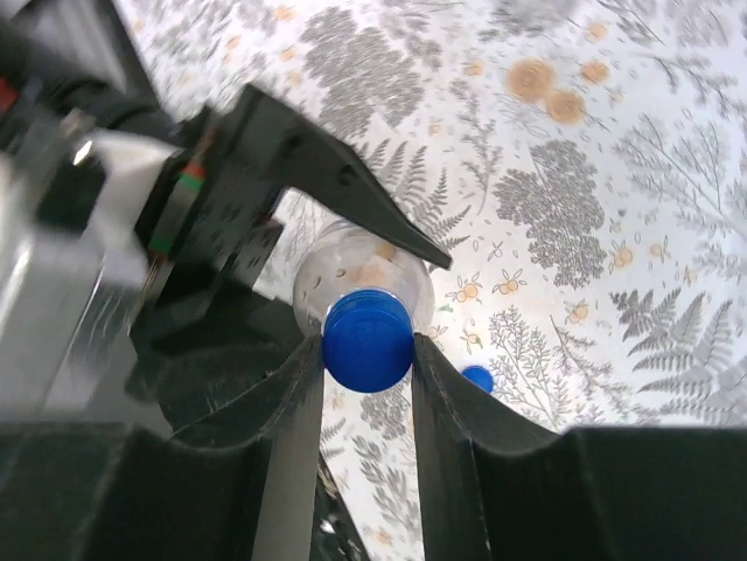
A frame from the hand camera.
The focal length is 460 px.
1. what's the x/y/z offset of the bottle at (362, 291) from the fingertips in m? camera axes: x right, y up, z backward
(-0.002, 0.017, -0.005)
